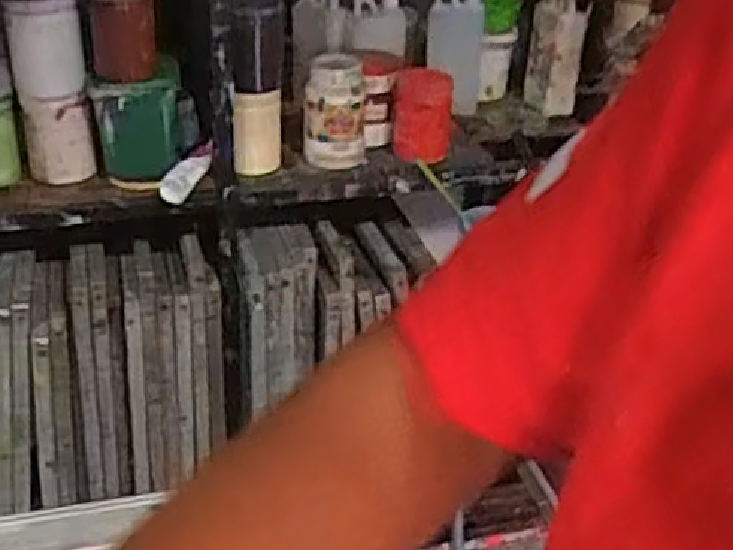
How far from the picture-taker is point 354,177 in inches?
59.93

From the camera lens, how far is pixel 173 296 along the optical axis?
58.14 inches

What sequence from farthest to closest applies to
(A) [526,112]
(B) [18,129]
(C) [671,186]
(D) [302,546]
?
(A) [526,112] > (B) [18,129] > (D) [302,546] > (C) [671,186]

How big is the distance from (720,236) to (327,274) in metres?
1.269

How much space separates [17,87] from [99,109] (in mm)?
116

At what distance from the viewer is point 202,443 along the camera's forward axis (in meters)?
1.645

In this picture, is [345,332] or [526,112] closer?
[345,332]

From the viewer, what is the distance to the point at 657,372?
274mm

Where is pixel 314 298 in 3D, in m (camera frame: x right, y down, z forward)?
(-0.084, 0.037, 1.512)

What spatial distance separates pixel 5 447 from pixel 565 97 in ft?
3.603

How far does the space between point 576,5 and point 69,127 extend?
0.854 metres

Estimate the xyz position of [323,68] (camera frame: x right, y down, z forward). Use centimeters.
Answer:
(-6.6, -31.3, 142.6)

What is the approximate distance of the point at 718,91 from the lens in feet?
0.866

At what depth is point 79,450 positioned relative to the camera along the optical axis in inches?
60.15

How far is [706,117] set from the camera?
267mm

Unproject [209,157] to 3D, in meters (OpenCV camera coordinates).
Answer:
(-0.239, -0.179, 1.430)

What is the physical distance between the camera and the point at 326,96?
1.434m

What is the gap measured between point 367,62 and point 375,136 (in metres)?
0.122

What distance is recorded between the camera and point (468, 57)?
1608 mm

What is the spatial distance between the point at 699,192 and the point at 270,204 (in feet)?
4.163

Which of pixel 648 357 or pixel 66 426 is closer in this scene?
pixel 648 357

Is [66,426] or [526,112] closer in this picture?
[66,426]

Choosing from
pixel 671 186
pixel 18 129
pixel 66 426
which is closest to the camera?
pixel 671 186
